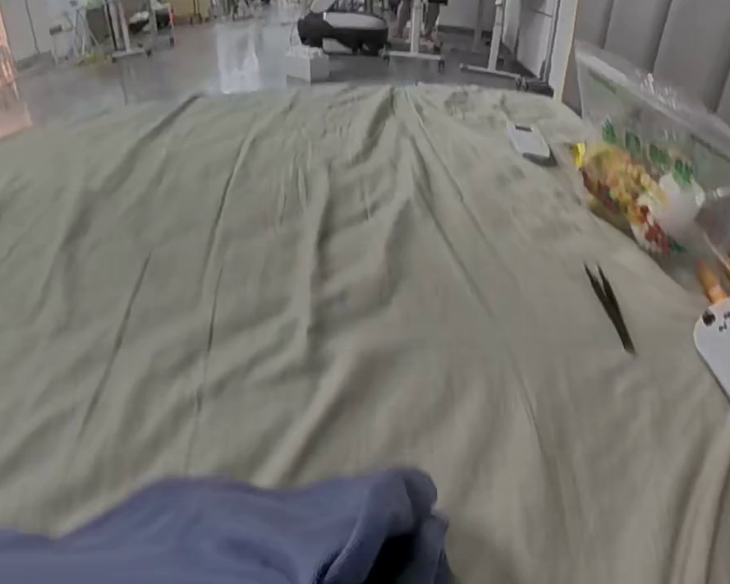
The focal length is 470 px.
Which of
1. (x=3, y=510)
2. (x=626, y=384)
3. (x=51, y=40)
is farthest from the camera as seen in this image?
(x=51, y=40)

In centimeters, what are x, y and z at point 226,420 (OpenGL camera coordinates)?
(-8.7, -7.9, -27.4)

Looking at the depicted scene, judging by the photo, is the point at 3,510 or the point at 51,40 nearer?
the point at 3,510

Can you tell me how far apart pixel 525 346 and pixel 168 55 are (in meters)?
4.991

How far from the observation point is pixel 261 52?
12.770 feet

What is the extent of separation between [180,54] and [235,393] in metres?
4.900

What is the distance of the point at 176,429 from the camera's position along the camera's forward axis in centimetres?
26.6

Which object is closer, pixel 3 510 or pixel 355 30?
pixel 3 510

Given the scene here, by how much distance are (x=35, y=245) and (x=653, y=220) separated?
0.664 meters

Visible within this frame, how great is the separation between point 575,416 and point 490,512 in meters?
0.101

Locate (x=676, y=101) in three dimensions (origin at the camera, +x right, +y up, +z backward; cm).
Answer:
(27.2, 18.2, -34.0)

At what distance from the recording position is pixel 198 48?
4311mm

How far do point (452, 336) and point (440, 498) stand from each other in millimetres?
134

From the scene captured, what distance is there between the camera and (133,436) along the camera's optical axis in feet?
0.849

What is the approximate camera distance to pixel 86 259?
41.2 centimetres

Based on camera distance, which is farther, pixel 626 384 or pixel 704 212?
pixel 704 212

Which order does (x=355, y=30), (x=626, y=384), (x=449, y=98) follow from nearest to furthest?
(x=626, y=384) < (x=449, y=98) < (x=355, y=30)

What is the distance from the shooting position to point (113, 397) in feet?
0.925

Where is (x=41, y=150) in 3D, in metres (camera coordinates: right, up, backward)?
(-0.574, 0.295, -0.708)

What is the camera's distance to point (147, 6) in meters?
5.194

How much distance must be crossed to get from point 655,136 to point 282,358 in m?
0.402

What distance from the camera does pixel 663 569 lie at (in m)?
0.207

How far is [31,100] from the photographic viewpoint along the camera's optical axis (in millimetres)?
3566
